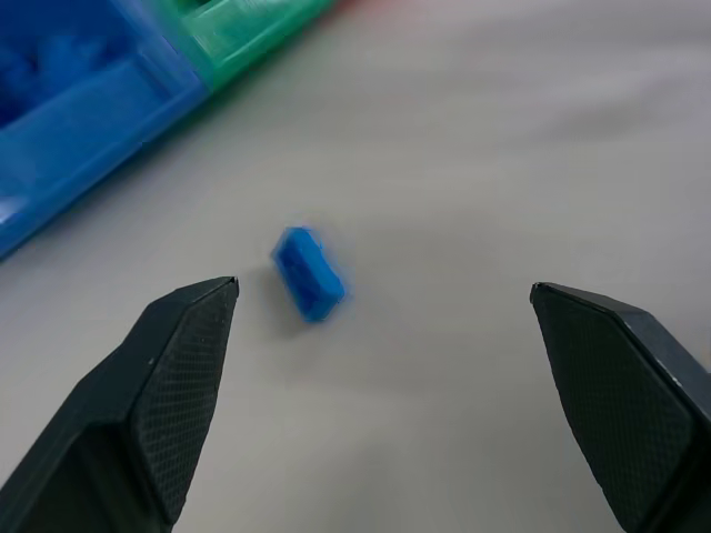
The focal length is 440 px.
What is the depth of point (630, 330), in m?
0.068
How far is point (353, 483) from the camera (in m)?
0.110
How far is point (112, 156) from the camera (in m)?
0.166
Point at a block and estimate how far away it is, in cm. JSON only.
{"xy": [309, 274], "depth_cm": 15.2}
